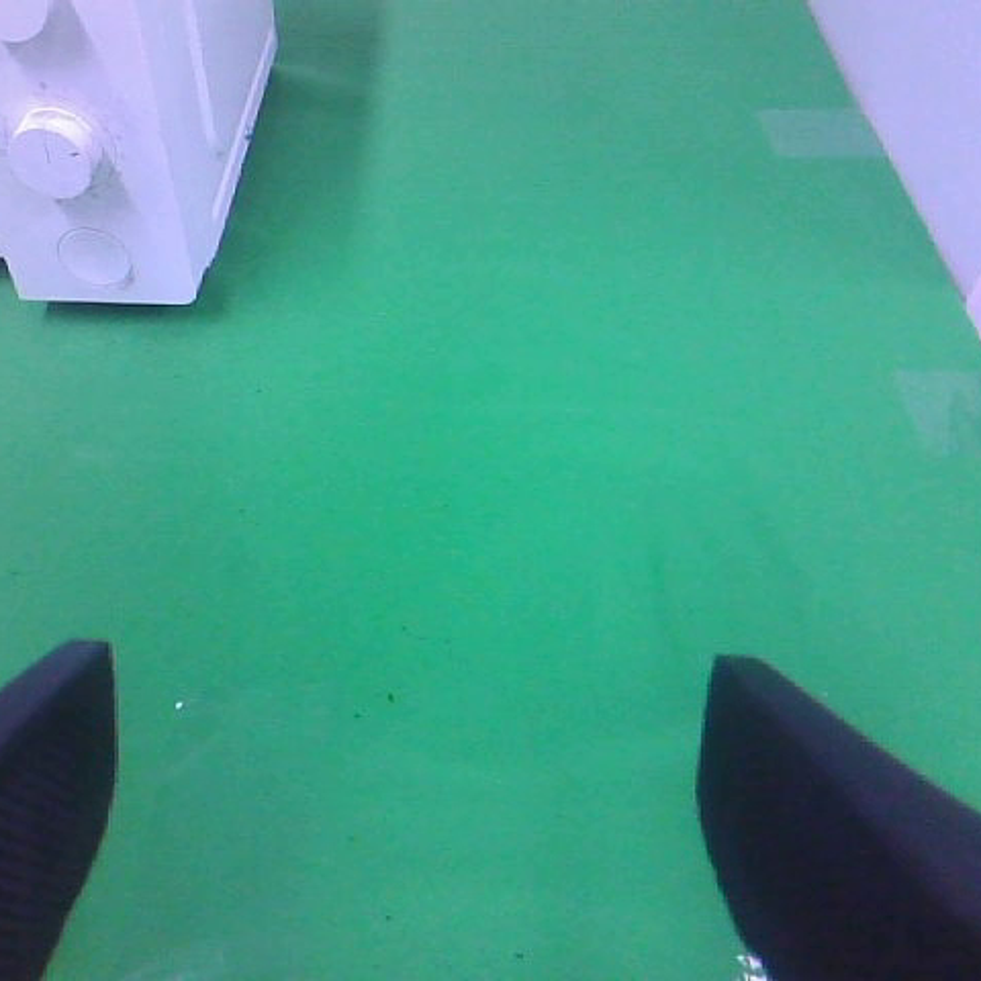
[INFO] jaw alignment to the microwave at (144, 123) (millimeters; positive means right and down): -113, -46
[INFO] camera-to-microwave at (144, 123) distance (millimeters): 448
